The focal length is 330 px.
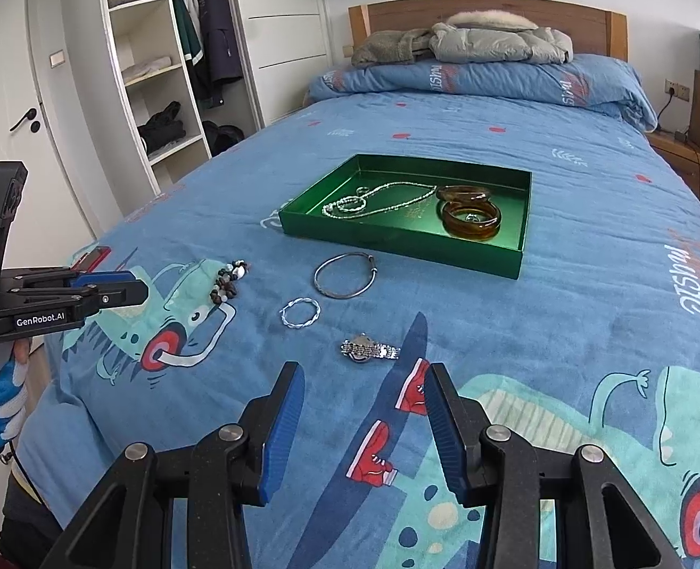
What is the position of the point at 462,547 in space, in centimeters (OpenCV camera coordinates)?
(6.8, 16.4, 14.6)

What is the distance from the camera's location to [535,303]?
0.273 m

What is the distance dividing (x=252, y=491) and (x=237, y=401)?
217 millimetres

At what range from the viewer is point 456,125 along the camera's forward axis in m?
0.753

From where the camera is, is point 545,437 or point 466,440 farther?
point 545,437

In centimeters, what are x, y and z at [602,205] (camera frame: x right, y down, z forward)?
(39.2, -12.4, 38.8)

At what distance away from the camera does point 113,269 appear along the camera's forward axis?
0.518 metres

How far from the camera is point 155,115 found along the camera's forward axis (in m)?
1.174

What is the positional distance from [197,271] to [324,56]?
6.505ft

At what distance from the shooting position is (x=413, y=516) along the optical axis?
6.67 inches

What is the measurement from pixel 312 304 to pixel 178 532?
25.3cm

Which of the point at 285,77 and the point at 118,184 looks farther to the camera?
the point at 285,77

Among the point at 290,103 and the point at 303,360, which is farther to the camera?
the point at 290,103

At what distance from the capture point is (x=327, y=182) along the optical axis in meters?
0.493

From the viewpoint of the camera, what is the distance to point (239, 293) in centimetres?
37.0

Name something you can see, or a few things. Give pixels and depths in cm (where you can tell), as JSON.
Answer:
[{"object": "green tray", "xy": [399, 246], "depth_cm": 35.3}, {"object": "bead bracelet", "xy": [227, 283]}, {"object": "twisted silver bracelet", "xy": [299, 314]}, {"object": "silver bangle", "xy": [344, 275]}, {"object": "silver watch", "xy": [370, 348], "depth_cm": 26.6}]

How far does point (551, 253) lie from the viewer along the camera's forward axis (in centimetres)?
32.3

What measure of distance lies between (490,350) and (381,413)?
0.334ft
